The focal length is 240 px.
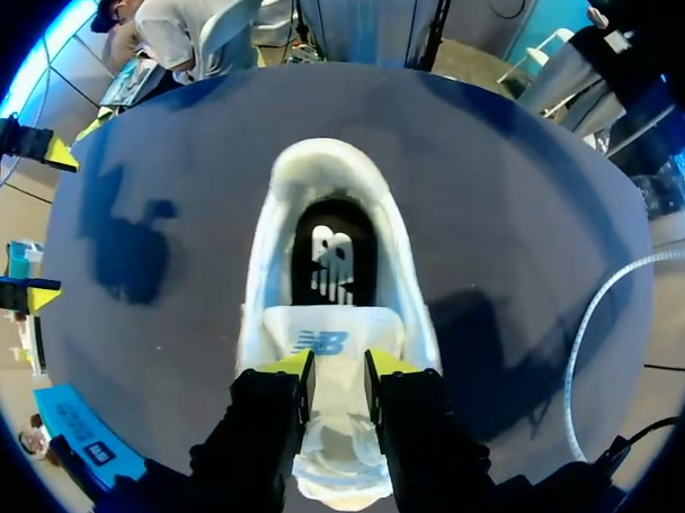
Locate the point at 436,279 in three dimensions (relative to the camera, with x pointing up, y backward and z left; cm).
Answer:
(-2.0, -20.0, -8.4)

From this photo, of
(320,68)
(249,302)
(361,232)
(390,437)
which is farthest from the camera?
(320,68)

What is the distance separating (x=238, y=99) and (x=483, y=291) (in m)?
0.369

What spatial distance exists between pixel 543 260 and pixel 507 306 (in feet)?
0.249

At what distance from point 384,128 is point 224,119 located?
199mm

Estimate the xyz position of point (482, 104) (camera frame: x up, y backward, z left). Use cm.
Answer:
(20.5, -22.9, -18.8)

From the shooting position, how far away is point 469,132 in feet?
0.729

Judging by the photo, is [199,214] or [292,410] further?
[199,214]

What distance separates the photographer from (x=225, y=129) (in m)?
0.238

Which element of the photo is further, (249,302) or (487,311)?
(487,311)

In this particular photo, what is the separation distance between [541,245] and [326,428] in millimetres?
271

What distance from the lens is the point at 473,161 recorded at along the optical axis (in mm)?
216

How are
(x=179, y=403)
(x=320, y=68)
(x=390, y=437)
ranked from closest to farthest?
(x=390, y=437), (x=179, y=403), (x=320, y=68)

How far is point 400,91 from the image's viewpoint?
9.23 inches

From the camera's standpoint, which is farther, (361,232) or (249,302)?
(361,232)

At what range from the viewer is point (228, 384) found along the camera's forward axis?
0.193 m

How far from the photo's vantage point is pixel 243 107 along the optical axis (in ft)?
0.795

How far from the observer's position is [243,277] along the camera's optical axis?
0.685ft

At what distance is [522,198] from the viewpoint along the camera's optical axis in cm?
20.8

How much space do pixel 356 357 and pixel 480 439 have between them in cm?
22.1

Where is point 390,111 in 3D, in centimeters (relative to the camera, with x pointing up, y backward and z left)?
(16.3, -22.9, -5.4)

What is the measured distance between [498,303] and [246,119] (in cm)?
34.5

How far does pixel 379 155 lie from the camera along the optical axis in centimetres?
22.1
